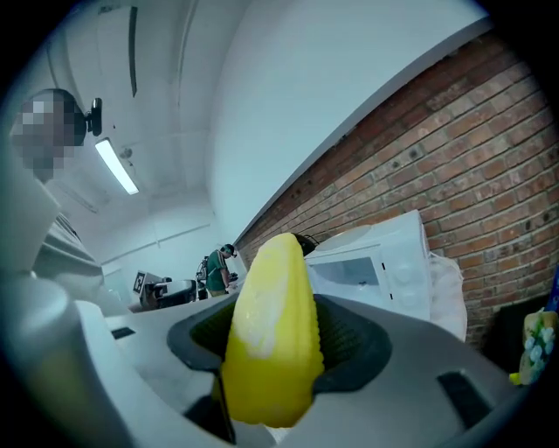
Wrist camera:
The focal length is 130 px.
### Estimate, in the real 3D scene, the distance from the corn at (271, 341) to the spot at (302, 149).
Around 0.681 meters.

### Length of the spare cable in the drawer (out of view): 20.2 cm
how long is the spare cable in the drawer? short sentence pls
The spare cable is 20.2 cm long.

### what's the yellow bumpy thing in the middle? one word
Corn

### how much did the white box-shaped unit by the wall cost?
I can't tell its cost from the photo.

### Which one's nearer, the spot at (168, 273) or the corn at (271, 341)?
The corn at (271, 341).

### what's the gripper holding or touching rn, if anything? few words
A yellow corn cob

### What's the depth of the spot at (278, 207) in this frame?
Around 1.114 meters.

